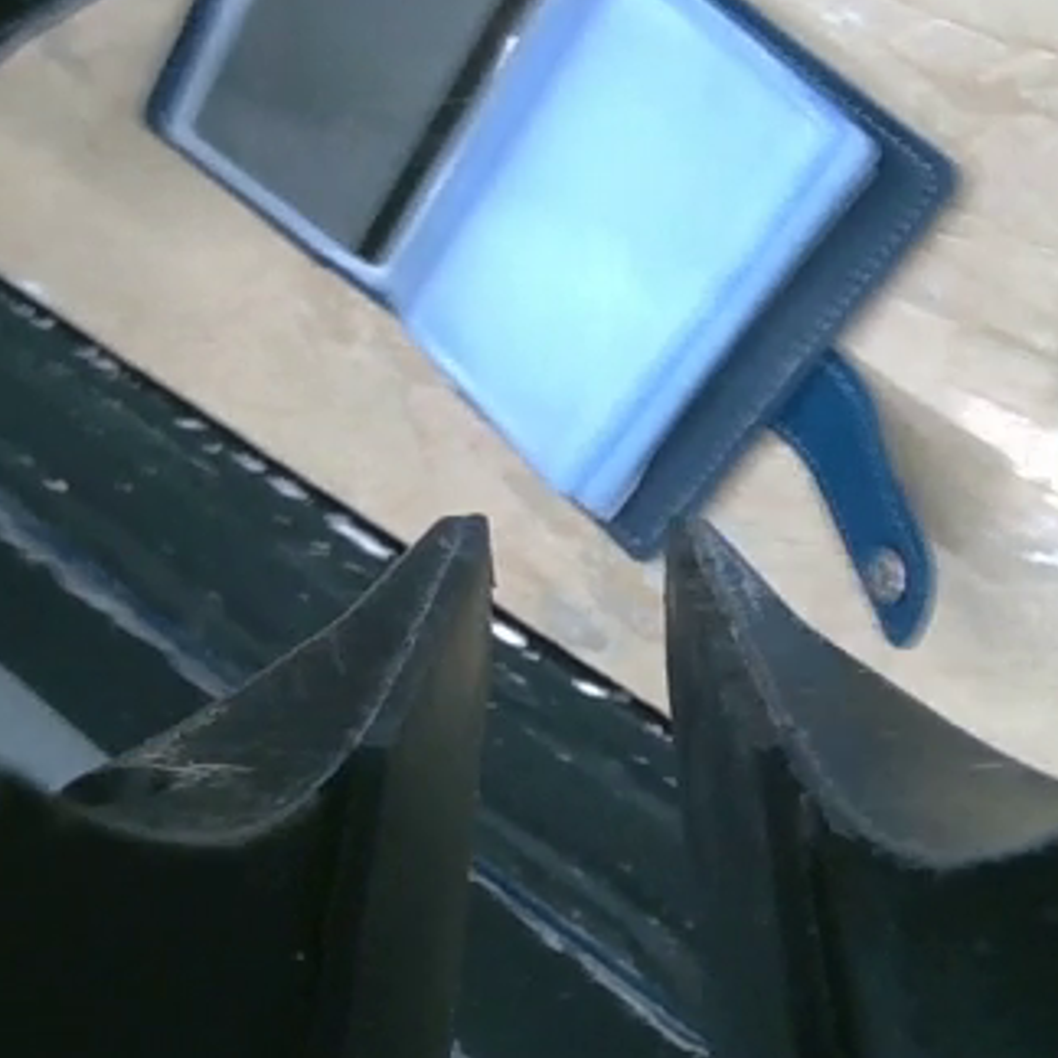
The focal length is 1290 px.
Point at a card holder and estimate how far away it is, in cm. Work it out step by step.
Location: (511, 112)
Opposite edges: (454, 381), (749, 6)
Apparent size = √((749 - 454)² + (381 - 6)²) = 477 px
True size ≈ 9.9 cm
Depth = focal length · true size / apparent size = 1290 · 9.9 / 477 = 26.8 cm
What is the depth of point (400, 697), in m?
0.092
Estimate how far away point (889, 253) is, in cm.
23.3
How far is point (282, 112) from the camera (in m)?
0.283
